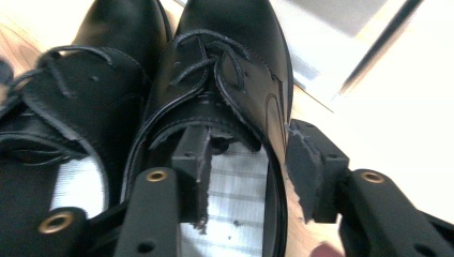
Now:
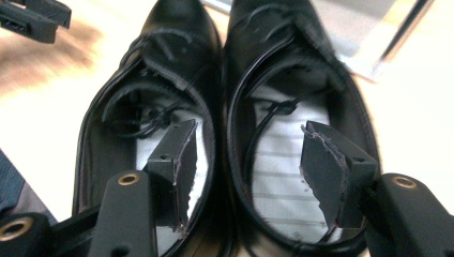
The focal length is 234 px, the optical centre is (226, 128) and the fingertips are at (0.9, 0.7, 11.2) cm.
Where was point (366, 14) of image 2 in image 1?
[338, 29]
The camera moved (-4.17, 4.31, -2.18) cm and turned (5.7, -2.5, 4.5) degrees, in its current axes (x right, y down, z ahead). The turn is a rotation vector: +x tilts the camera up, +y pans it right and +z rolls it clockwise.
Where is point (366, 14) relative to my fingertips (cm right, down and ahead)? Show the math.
Match in image 1: (338, 29)
Lens distortion: small
Corrected for the turn = (338, 29) rotated by (-5.7, 2.5, -4.5) degrees = (339, 45)
Disparity in y = 45 − 14 = 31 px
Pixels from centre = 45 − 128 = -83 px
Depth = (focal length × move down − pixels from centre × move ahead) / disparity = (234 × 4.31 − (-83) × (-2.18)) / 31 = (1008.54 − 180.94) / 31 = 827.6 / 31 = 26.7 cm
Right of the camera ≈ 16.2 cm
Down from the camera ≈ -13.2 cm
Offset = (right, down, depth) − fingertips = (16.2, -13.2, 26.7) − (0.9, 0.7, 11.2) = (15.3, -13.9, 15.5) cm
Between the fingers? no
